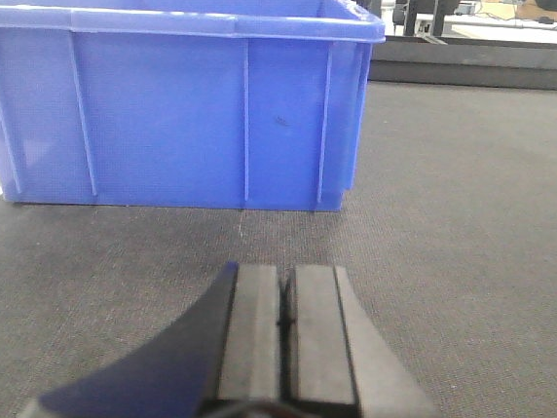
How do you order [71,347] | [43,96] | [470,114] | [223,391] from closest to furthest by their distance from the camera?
[223,391] → [71,347] → [43,96] → [470,114]

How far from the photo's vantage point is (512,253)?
1.333 ft

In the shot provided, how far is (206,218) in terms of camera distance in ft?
1.403

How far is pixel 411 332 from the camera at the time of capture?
1.016ft

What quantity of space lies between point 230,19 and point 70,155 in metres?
0.184

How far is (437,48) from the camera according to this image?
95.3 centimetres

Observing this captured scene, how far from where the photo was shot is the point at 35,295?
0.324 m

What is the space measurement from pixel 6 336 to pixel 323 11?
1.905 ft

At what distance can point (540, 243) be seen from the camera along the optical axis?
426 millimetres

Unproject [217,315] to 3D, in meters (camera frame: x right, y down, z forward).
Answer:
(-0.012, 0.020, 0.092)

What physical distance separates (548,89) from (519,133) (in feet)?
1.156

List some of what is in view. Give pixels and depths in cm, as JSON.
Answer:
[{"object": "blue bin", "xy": [169, 109], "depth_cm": 40.1}]

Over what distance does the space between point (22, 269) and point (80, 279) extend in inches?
1.80

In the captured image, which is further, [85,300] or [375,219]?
[375,219]

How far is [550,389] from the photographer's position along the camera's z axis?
10.78 inches

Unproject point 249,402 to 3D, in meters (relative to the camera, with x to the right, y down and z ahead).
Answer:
(-0.004, 0.027, 0.069)

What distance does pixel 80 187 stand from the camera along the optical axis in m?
0.432

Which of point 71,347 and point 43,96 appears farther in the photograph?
point 43,96
